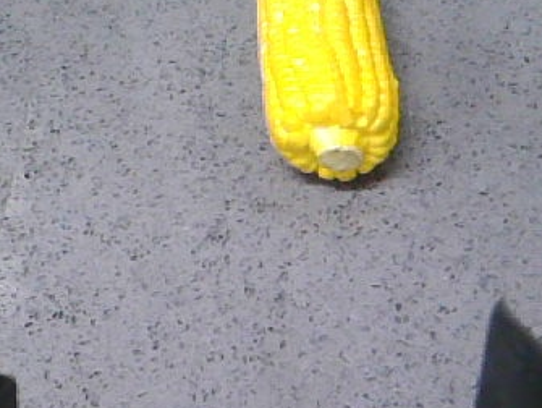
**Work out how far the spot at pixel (115, 225) is from the camera's viewpoint. [centimetres] Roughly is fine.**
Close to 31 centimetres.

**Is the spot at pixel (112, 386) at a shallower depth than the spot at pixel (156, 83)? Reply YES or NO.**
YES

**From the camera, how far is the spot at pixel (86, 235) (centimetres)? Roughly is fine.**
Looks like 30 centimetres.

**camera to the spot at pixel (26, 188) distance pls
[centimetres] Roughly is fine.**
About 32 centimetres from the camera.

